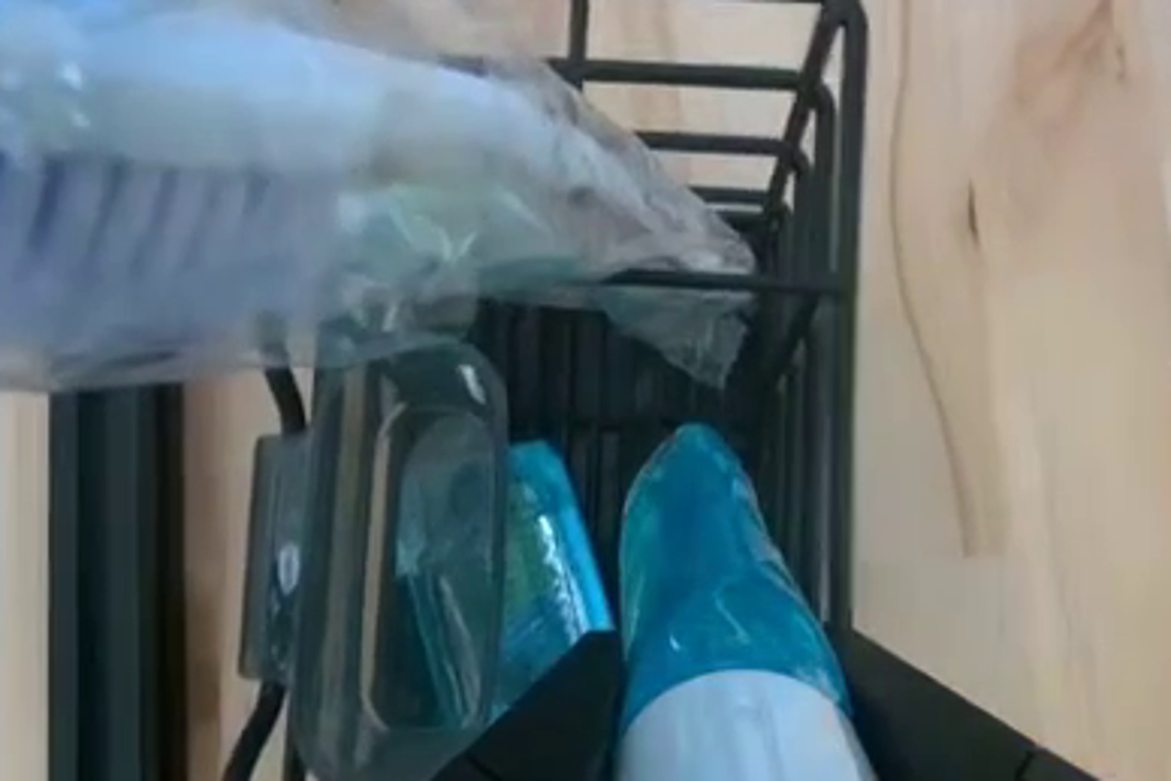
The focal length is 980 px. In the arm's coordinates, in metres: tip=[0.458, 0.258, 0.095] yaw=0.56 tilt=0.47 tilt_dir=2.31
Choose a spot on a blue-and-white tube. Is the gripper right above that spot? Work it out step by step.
Blue-and-white tube: at (725, 725)
Spot straight below the gripper: (724, 656)
Gap right in the image ≈ 0.000 m
Gap up in the image ≈ -0.002 m
Image right, in the arm's axes = (cos(yaw), sin(yaw)) = (cos(0.56), sin(0.56)) = (0.847, 0.531)
Image up, in the arm's axes = (-sin(yaw), cos(yaw)) = (-0.531, 0.847)
Move = gap right * image right + gap up * image up = 0.000 * (0.847, 0.531) + (-0.002) * (-0.531, 0.847) = (0.001, -0.002) m
New position = tip + move = (0.458, 0.258) + (0.001, -0.002) = (0.459, 0.256) m
Length of the move = sqrt(0.001^2 + (-0.002)^2) = 0.002 m
Lined up (within 0.02 m)? 0.002 < 0.02, so yes
